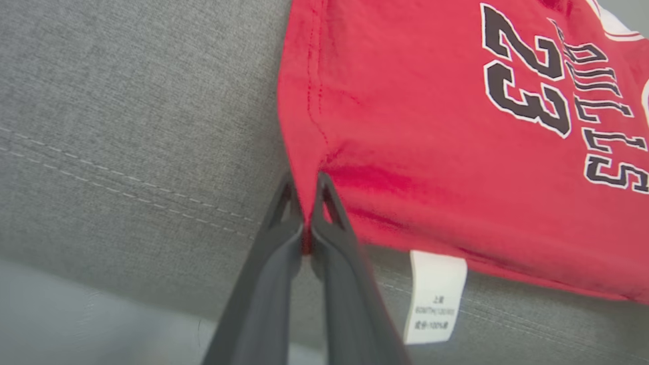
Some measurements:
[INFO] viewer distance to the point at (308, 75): 5.8in.
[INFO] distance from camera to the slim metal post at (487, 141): No slim metal post visible.
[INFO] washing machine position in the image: Not in the image.
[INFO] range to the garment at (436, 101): 7.6in.
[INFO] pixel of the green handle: Not in view.
